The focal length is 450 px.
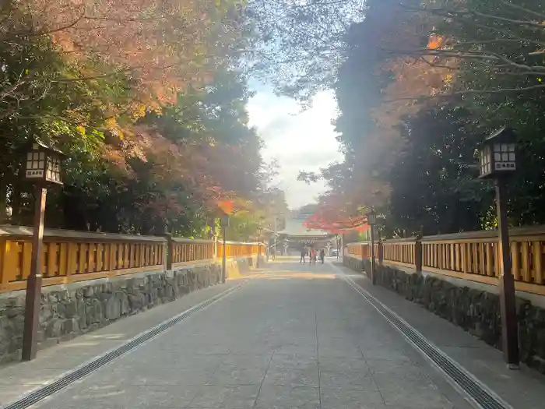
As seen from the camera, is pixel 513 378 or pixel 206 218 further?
pixel 206 218

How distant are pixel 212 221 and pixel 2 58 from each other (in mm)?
16171

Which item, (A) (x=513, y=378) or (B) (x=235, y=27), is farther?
(B) (x=235, y=27)

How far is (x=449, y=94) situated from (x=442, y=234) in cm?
629

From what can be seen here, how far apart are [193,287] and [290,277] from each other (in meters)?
7.27

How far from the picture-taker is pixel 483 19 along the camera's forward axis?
550cm

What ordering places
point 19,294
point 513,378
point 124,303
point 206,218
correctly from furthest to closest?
point 206,218 > point 124,303 > point 19,294 > point 513,378

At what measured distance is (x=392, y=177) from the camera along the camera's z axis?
11977 mm

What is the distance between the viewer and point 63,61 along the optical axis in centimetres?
584

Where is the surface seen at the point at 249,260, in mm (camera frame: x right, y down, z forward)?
(-1579, 3854, 30938)

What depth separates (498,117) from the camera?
653cm

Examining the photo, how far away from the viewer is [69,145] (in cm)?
702

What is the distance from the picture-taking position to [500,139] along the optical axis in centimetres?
579

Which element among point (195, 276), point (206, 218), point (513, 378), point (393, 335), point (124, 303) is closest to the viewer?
point (513, 378)

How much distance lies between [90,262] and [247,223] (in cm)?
2085

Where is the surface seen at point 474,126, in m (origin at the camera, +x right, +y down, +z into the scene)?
(3.67, -1.42, 8.18)

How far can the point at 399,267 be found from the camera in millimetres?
15570

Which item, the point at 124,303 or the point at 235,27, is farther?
the point at 124,303

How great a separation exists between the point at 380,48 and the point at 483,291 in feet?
14.1

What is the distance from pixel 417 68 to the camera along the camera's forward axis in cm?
686

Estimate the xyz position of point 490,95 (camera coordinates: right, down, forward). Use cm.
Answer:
(318, -158, 654)

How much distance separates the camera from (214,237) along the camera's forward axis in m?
22.6

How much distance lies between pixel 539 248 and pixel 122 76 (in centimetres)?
606
